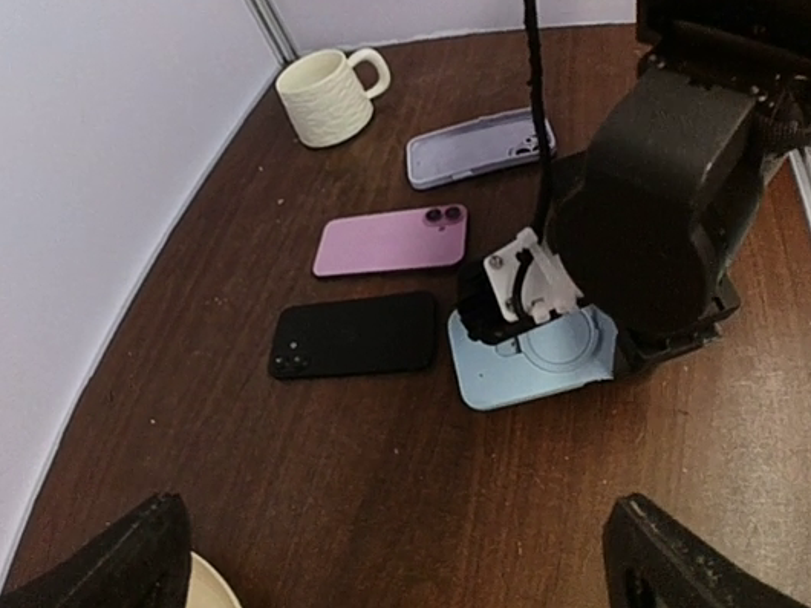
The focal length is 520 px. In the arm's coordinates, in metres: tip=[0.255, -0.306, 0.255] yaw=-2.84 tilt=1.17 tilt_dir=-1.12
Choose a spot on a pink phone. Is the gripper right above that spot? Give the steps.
Pink phone: pixel (404, 239)
Going straight down, the gripper lands at: (531, 594)
Offset right in the picture ≈ -0.073 m
Offset up in the picture ≈ 0.303 m
Picture right, in the arm's axes = (cos(yaw), sin(yaw)) = (cos(-2.84), sin(-2.84)) = (-0.955, -0.297)
Picture up, in the arm's axes = (-sin(yaw), cos(yaw)) = (0.297, -0.955)
Move = offset right * picture right + offset up * picture up = -0.073 * (-0.955, -0.297) + 0.303 * (0.297, -0.955) = (0.160, -0.268) m
Target = tip + move = (0.255, -0.306) + (0.160, -0.268) = (0.415, -0.574) m
Distance to move = sqrt(0.160^2 + (-0.268)^2) = 0.312 m
Lined up (within 0.02 m)? 0.312 >= 0.02, so no
